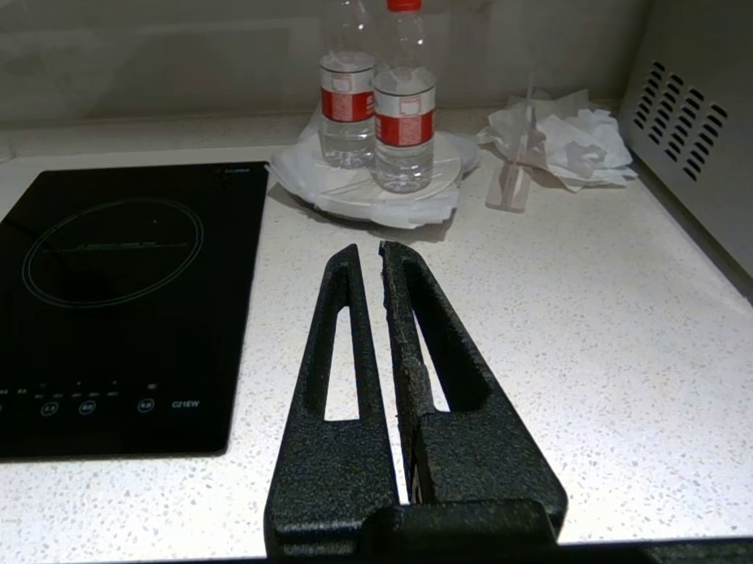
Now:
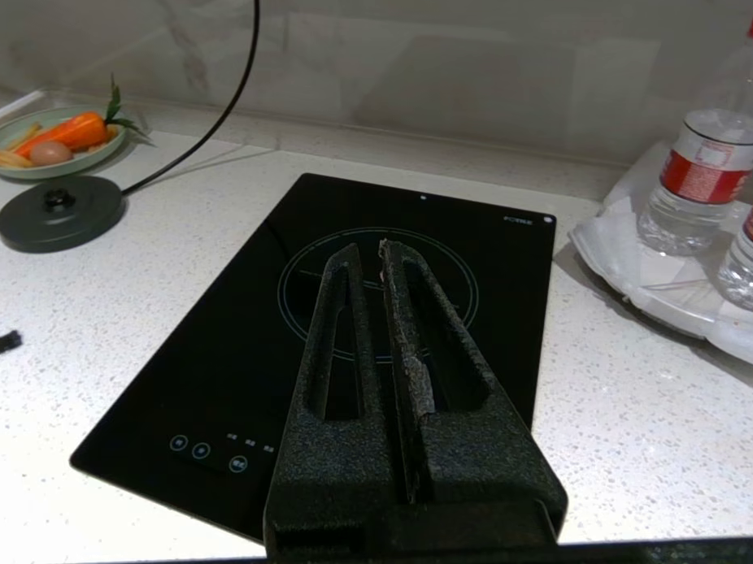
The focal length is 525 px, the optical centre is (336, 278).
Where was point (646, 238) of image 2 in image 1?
[328, 160]
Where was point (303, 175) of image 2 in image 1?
[41, 173]
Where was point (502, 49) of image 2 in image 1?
[186, 30]
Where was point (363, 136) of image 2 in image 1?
[93, 128]
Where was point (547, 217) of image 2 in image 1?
[264, 164]
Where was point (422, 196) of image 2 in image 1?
[156, 169]
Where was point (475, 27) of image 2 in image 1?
[157, 14]
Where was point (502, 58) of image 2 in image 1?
[188, 38]
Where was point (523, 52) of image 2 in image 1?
[203, 30]
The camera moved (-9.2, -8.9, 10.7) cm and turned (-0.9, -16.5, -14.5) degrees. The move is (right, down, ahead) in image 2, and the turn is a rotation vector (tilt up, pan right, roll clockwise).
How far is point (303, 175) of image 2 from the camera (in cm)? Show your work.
Same point in image 1: (41, 173)
Lens distortion: small
Corrected for the turn = (41, 173) rotated by (0.9, 16.5, 14.5) degrees = (246, 129)
Disparity in x = 246 − 303 = -57 px
Pixels from centre = 246 − 336 = -90 px
Depth = (focal length × move right − pixels from centre × move ahead) ÷ disparity = (525 × (-9.2) − (-90) × 10.7) ÷ (-57) = (-4830 − (-963)) ÷ (-57) = -3867 ÷ (-57) = 67.8 cm
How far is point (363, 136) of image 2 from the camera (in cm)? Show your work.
Same point in image 1: (93, 128)
Lens distortion: small
Corrected for the turn = (93, 128) rotated by (0.9, 16.5, 14.5) degrees = (299, 96)
Disparity in x = 299 − 363 = -64 px
Pixels from centre = 299 − 336 = -37 px
Depth = (focal length × move right − pixels from centre × move ahead) ÷ disparity = (525 × (-9.2) − (-37) × 10.7) ÷ (-64) = (-4830 − (-395.9)) ÷ (-64) = -4434.1 ÷ (-64) = 69.3 cm
